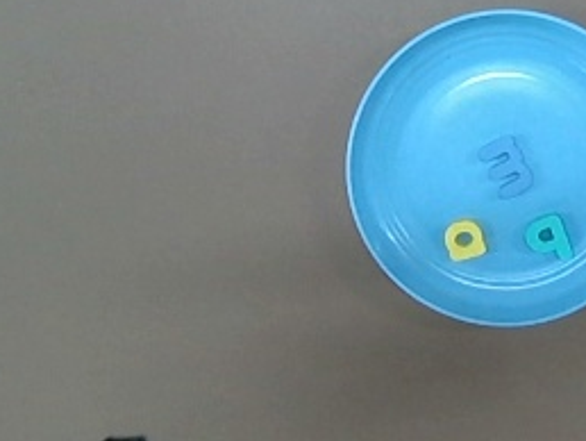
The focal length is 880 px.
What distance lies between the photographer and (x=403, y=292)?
58.2 cm

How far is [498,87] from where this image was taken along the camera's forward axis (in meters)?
0.54

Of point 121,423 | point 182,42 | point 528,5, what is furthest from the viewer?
point 121,423

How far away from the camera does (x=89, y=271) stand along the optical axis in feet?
2.03

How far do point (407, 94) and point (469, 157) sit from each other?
56 millimetres

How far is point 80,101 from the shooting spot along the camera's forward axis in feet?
1.96

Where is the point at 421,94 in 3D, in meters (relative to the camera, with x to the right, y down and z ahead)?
(0.080, -0.079, 0.545)

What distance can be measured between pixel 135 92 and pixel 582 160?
0.949ft

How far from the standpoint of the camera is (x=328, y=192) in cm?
57.7

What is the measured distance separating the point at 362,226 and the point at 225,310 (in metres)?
0.12

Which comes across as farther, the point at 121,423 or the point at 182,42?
the point at 121,423

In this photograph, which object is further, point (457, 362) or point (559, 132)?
point (457, 362)

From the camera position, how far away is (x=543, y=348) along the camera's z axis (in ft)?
1.87

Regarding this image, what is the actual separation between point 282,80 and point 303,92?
0.58 inches

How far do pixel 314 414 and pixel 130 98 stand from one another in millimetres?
239

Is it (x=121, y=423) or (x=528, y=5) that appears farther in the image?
(x=121, y=423)

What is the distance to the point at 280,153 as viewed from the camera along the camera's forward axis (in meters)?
0.58

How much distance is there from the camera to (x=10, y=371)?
0.64 m

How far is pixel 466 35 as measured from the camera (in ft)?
1.72

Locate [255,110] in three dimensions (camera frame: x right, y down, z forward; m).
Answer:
(-0.023, -0.071, 0.575)

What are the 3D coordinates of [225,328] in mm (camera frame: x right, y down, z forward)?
(-41, 69, 609)

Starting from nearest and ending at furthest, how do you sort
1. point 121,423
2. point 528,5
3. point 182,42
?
point 528,5 → point 182,42 → point 121,423

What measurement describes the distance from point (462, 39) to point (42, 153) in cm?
28.2
